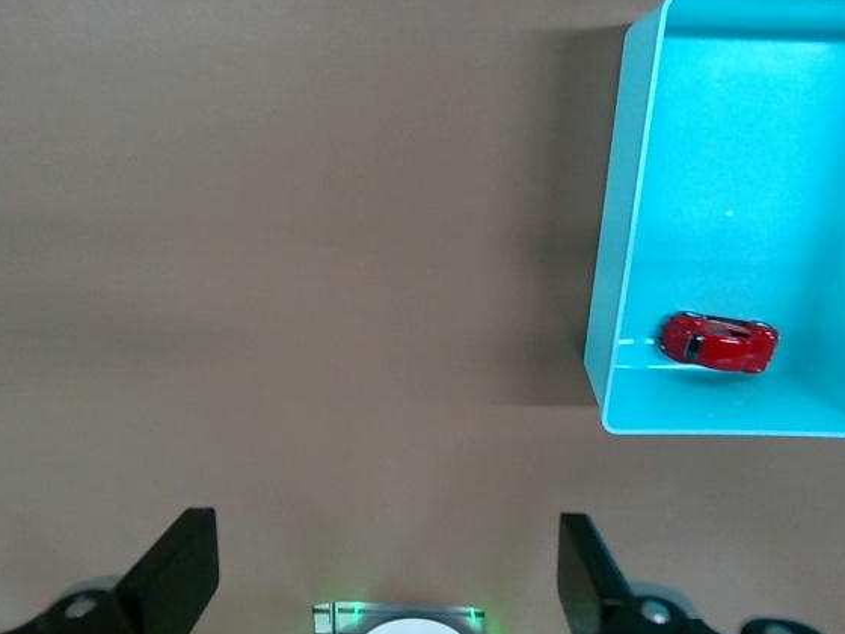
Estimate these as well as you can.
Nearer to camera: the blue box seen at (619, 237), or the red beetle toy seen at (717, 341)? The blue box.
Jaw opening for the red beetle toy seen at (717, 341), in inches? 1.8 inches.
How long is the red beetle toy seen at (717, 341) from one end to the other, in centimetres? 9.7 centimetres.
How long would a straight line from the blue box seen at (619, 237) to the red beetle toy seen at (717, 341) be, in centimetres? 15.0 centimetres.
